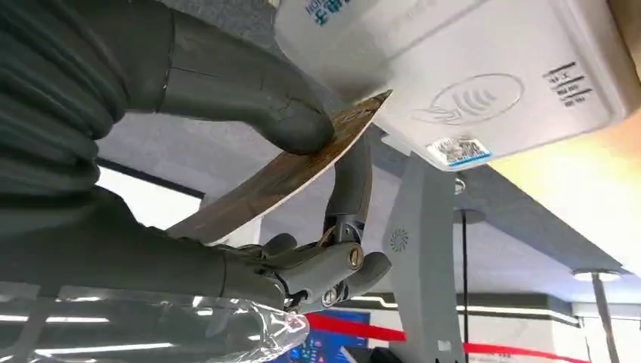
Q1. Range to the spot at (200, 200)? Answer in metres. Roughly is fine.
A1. About 2.66 m

